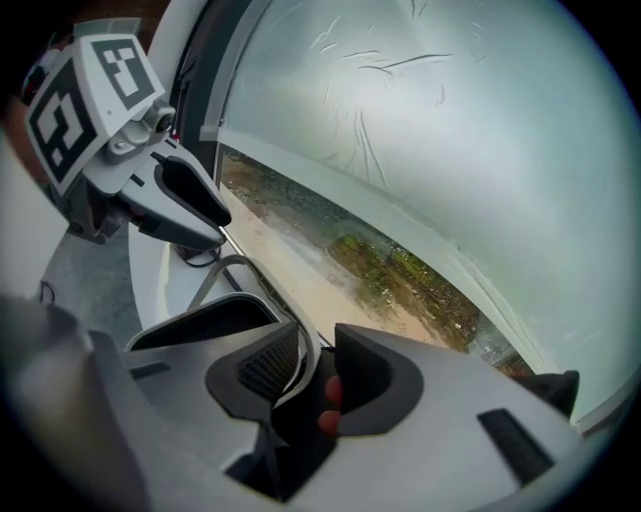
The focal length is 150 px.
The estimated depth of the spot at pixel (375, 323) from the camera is 685 mm.
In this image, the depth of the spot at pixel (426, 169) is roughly 138 mm.
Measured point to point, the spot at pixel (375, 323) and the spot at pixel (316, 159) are 741 mm apart.
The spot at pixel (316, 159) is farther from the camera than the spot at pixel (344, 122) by 45 mm.
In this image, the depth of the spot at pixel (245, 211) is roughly 899 mm.
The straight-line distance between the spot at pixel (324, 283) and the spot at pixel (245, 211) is 670 mm.
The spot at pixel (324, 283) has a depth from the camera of 709 mm.
